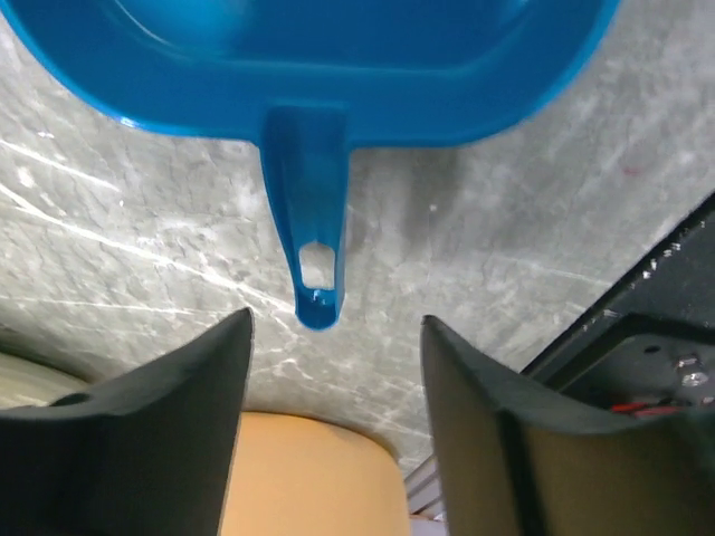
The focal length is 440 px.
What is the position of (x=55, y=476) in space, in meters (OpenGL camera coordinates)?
(-0.034, -0.023, -0.048)

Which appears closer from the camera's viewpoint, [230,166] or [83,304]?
[230,166]

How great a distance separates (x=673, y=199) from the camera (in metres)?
0.137

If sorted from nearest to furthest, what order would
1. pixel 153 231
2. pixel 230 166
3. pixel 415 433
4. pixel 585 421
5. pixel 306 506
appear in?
pixel 585 421, pixel 230 166, pixel 153 231, pixel 306 506, pixel 415 433

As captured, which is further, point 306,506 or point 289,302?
point 306,506

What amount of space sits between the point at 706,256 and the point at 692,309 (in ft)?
0.109

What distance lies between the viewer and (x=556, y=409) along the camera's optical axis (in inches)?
2.81

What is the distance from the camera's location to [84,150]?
135 millimetres

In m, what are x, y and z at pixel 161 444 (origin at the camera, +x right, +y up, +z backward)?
(-0.033, -0.029, -0.073)

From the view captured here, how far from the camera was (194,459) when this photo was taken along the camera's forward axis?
0.088m

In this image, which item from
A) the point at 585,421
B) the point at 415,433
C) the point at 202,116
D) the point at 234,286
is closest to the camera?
the point at 585,421

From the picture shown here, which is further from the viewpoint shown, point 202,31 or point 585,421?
point 202,31

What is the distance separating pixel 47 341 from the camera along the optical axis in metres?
0.230

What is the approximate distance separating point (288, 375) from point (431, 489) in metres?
0.235

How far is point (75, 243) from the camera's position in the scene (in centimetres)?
17.0

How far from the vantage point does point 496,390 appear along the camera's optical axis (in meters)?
0.083

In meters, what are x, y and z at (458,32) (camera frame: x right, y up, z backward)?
(0.024, 0.056, -0.101)

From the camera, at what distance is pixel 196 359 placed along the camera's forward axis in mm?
93

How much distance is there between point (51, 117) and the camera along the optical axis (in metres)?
0.127

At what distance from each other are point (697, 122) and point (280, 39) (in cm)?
11.2

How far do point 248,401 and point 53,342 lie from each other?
113 mm

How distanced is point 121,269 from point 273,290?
0.063 metres

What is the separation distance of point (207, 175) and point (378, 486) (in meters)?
0.236
